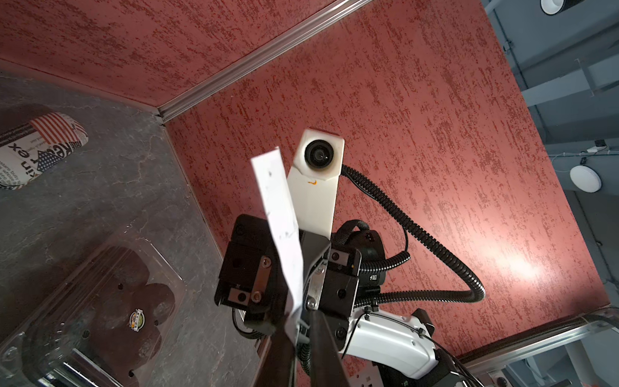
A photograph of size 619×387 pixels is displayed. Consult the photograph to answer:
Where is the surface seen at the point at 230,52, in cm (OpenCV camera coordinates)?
(-21.3, -35.4, 65.9)

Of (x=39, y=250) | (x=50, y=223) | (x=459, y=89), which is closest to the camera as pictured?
(x=39, y=250)

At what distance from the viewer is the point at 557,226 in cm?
72.2

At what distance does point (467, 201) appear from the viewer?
735mm

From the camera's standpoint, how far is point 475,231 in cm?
74.2

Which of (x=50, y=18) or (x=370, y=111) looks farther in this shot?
(x=370, y=111)

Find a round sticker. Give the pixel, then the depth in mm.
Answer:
[135,318], 330 mm

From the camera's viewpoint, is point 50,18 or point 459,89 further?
point 459,89

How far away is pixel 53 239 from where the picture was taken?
348 millimetres

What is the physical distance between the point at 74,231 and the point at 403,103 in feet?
2.526

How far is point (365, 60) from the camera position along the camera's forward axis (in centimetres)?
71.5

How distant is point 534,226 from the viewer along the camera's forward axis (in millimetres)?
727

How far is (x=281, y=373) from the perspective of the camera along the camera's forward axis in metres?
0.069

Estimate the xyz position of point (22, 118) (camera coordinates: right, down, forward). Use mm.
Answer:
(-433, -107, 365)

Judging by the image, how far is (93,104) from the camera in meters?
0.499

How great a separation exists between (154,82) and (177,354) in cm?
58.1

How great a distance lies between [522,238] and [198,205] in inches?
36.36

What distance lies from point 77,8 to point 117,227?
0.331 m

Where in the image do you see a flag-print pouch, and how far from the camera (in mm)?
(26, 150), 322 mm

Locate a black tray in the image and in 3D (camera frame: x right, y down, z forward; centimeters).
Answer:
(111, 309), at (-24.2, 13.3, 31.0)
